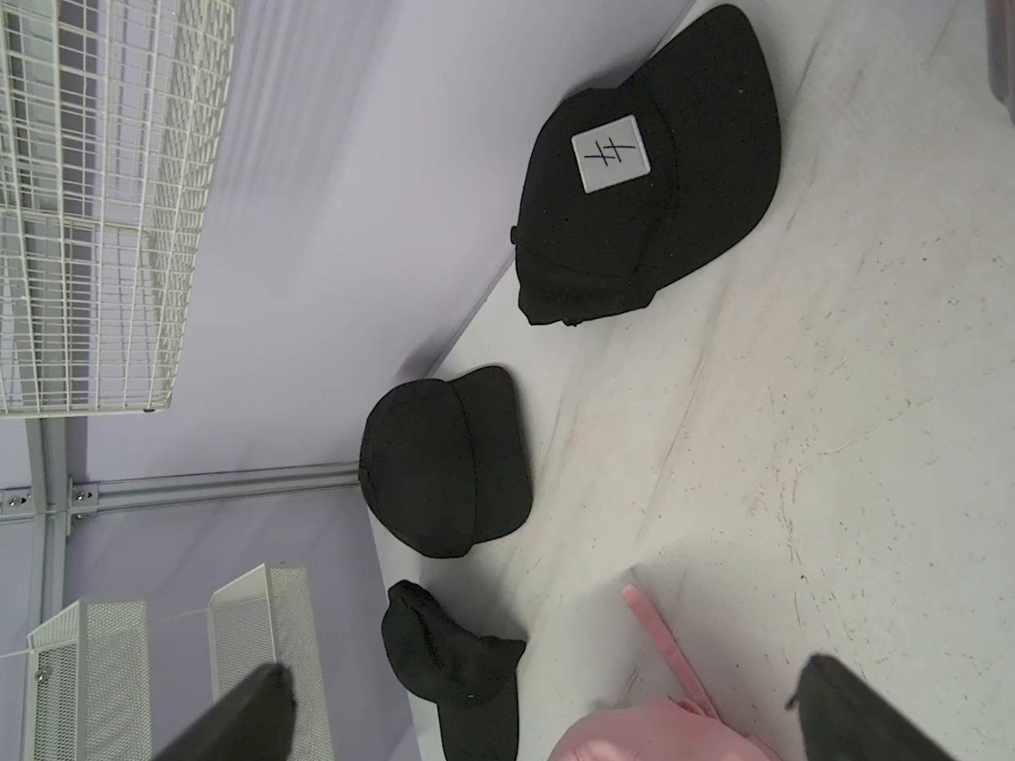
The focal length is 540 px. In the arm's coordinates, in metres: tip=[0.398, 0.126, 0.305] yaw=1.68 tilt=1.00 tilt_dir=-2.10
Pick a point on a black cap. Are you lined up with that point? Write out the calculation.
Black cap: at (641, 198)
Going straight down, the gripper lands at: (984, 518)
Gap right in the image: about -0.182 m
Gap up in the image: about 0.199 m
Image right, in the arm's axes = (cos(yaw), sin(yaw)) = (cos(1.68), sin(1.68)) = (-0.109, 0.994)
Image up, in the arm's axes = (-sin(yaw), cos(yaw)) = (-0.994, -0.109)
Move = gap right * image right + gap up * image up = -0.182 * (-0.109, 0.994) + 0.199 * (-0.994, -0.109) = (-0.178, -0.203) m
Target = tip + move = (0.398, 0.126) + (-0.178, -0.203) = (0.220, -0.077) m
Distance to move = sqrt((-0.178)^2 + (-0.203)^2) = 0.270 m
Lined up (within 0.02 m)? 0.270 >= 0.02, so no
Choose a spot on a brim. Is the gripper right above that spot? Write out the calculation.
Brim: at (704, 79)
Going straight down, the gripper lands at: (984, 518)
Gap right in the image: about -0.139 m
Gap up in the image: about 0.271 m
Image right, in the arm's axes = (cos(yaw), sin(yaw)) = (cos(1.68), sin(1.68)) = (-0.109, 0.994)
Image up, in the arm's axes = (-sin(yaw), cos(yaw)) = (-0.994, -0.109)
Move = gap right * image right + gap up * image up = -0.139 * (-0.109, 0.994) + 0.271 * (-0.994, -0.109) = (-0.254, -0.168) m
Target = tip + move = (0.398, 0.126) + (-0.254, -0.168) = (0.144, -0.042) m
Distance to move = sqrt((-0.254)^2 + (-0.168)^2) = 0.305 m
Lined up (within 0.02 m)? 0.305 >= 0.02, so no
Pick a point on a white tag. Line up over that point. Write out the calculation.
White tag: at (609, 148)
Going straight down, the gripper lands at: (984, 518)
Gap right in the image: about -0.201 m
Gap up in the image: about 0.237 m
Image right, in the arm's axes = (cos(yaw), sin(yaw)) = (cos(1.68), sin(1.68)) = (-0.109, 0.994)
Image up, in the arm's axes = (-sin(yaw), cos(yaw)) = (-0.994, -0.109)
Move = gap right * image right + gap up * image up = -0.201 * (-0.109, 0.994) + 0.237 * (-0.994, -0.109) = (-0.214, -0.226) m
Target = tip + move = (0.398, 0.126) + (-0.214, -0.226) = (0.184, -0.100) m
Distance to move = sqrt((-0.214)^2 + (-0.226)^2) = 0.311 m
Lined up before moving (within 0.02 m)? 0.311 >= 0.02, so no
